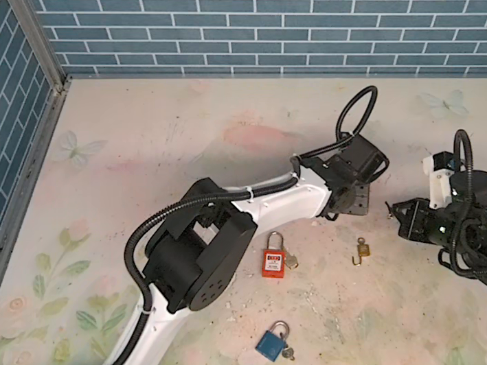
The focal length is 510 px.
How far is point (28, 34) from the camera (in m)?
1.14
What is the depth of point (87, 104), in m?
1.19
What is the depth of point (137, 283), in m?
0.56
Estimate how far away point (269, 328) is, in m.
0.85
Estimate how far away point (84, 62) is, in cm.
123.9
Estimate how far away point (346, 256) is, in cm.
94.1
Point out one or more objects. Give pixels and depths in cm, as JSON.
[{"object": "red safety padlock", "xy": [274, 259], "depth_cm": 91.7}, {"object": "small brass padlock", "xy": [363, 249], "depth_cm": 94.2}]
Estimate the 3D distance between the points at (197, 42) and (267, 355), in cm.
70.0
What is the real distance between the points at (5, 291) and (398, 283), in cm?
70.2
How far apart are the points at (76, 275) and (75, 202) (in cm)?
17.8
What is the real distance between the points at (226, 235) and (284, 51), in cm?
72.5
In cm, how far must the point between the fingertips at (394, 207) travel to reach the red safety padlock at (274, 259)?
23.6
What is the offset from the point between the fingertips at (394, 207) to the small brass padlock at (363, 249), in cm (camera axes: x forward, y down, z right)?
6.0, 8.8, -4.4
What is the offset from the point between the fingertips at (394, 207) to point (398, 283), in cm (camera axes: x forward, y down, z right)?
2.8, 14.2, 1.2
